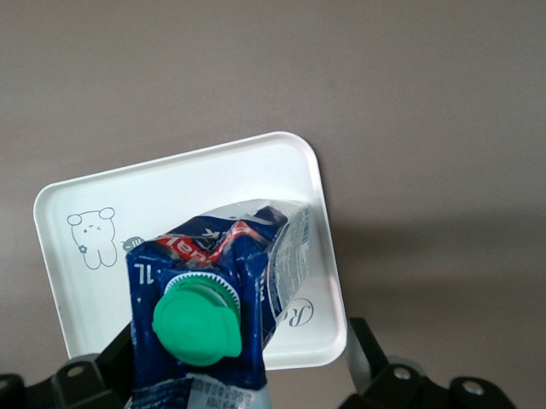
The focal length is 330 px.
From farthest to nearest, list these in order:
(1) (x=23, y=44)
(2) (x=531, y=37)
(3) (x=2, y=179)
(3) (x=2, y=179) > (1) (x=23, y=44) > (2) (x=531, y=37)

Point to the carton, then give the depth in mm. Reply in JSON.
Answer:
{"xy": [222, 281], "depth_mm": 105}

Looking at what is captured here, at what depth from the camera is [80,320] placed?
362mm

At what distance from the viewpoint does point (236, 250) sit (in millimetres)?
114

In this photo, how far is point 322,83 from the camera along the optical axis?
11.48 inches

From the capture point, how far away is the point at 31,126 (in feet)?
1.158

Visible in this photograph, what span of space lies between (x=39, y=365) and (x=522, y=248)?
0.518m

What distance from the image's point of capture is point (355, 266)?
0.302 m

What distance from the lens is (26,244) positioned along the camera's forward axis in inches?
14.53

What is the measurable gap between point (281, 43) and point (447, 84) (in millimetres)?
147

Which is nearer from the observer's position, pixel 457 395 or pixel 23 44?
pixel 457 395

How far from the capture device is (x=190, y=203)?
0.324 m

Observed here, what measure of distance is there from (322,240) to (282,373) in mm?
142

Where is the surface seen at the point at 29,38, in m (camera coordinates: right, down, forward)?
(-0.257, -0.175, 0.343)

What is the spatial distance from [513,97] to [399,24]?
0.361ft

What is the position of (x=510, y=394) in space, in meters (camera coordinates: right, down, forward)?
(0.207, 0.166, 0.288)

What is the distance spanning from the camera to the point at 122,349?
121 millimetres
